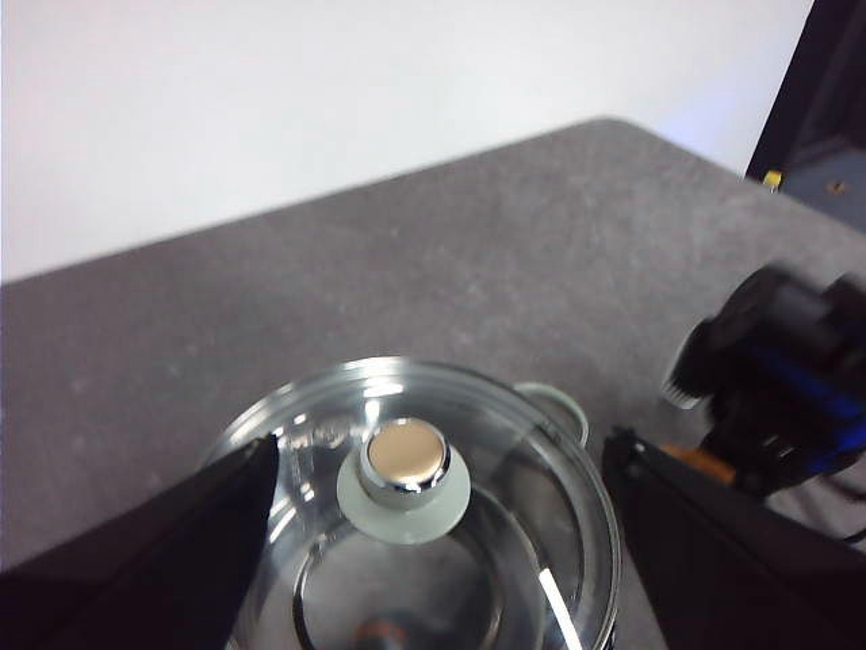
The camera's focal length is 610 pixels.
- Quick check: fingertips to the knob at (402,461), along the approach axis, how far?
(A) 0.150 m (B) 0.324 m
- (A)
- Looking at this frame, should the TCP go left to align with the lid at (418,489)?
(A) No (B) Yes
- (B)
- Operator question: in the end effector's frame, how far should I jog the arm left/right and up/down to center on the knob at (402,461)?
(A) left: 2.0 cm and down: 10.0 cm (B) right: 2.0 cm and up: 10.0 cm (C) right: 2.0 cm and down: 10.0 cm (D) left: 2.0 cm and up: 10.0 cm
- (A)
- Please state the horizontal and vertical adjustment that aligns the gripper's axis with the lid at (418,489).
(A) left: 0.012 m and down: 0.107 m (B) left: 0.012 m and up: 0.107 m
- (A)
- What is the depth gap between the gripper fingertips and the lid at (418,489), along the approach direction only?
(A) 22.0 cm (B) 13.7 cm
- (B)
